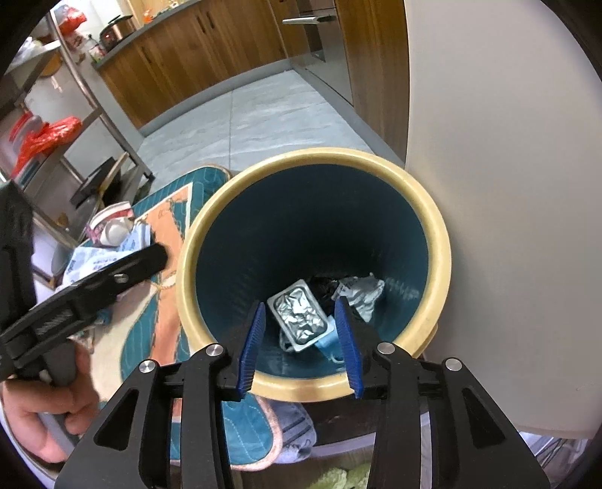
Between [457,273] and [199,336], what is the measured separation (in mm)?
242

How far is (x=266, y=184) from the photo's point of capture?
27.4 cm

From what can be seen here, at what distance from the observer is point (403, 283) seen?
0.256 m

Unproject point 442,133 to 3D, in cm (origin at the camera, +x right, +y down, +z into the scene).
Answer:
(10.9, -8.9, 13.8)

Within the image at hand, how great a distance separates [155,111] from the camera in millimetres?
1208

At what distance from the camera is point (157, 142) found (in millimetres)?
1154

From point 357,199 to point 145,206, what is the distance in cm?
36.5

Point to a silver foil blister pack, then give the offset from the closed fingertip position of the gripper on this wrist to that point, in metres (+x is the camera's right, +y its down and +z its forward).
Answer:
(299, 320), offset (-0.004, 0.072, 0.213)

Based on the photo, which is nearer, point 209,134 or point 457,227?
point 457,227

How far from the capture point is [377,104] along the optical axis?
421 millimetres

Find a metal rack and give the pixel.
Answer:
[94, 94]

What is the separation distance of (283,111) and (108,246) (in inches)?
34.11

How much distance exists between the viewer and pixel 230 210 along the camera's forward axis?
0.869ft

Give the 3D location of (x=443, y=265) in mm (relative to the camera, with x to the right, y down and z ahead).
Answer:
(110, 12, 154)

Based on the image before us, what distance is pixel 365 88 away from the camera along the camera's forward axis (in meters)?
0.438

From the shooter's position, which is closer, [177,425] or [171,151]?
[177,425]

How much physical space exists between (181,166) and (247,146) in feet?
1.053

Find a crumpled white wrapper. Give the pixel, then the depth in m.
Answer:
(361, 293), 0.351 m

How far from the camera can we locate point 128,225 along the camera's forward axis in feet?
1.074

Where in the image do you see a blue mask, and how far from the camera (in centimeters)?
[331,348], 34.8 centimeters

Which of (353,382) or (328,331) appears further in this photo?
(328,331)
